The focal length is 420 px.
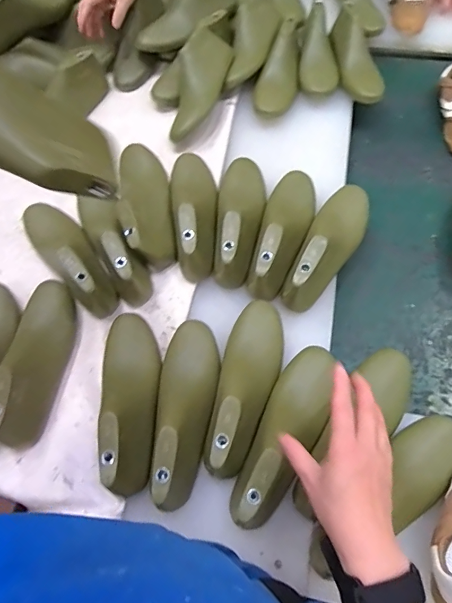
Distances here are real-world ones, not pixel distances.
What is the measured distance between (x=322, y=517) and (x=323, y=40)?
2.930 feet

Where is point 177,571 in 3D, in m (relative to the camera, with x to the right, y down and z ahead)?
(-0.032, 0.176, 0.272)

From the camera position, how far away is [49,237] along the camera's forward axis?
2.199 feet

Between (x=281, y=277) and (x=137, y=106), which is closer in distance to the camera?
(x=281, y=277)

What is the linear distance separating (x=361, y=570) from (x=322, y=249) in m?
0.404

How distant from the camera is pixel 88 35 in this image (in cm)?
82.4

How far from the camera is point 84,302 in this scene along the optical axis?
0.664 meters

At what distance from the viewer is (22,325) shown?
0.616m

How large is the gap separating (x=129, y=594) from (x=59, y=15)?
103.3 cm

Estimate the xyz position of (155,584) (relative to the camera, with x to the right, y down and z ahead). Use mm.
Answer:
(-42, 170, 251)

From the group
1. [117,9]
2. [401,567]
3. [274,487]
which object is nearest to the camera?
[401,567]

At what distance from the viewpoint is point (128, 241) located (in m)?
0.637

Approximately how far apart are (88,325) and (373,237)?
514 mm

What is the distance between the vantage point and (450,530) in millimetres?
476

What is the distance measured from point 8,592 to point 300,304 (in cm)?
50.2

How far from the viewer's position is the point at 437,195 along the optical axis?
806mm

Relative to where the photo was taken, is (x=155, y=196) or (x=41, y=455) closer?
(x=41, y=455)

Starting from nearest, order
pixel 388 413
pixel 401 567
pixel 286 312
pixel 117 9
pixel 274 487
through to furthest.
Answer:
pixel 401 567
pixel 274 487
pixel 388 413
pixel 286 312
pixel 117 9

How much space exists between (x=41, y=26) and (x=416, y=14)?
0.818m

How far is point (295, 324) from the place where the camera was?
64.7 centimetres

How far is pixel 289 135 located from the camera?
82.1cm

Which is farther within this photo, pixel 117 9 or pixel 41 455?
pixel 117 9

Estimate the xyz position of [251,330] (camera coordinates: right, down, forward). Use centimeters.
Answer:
(3.7, 4.2, 60.8)
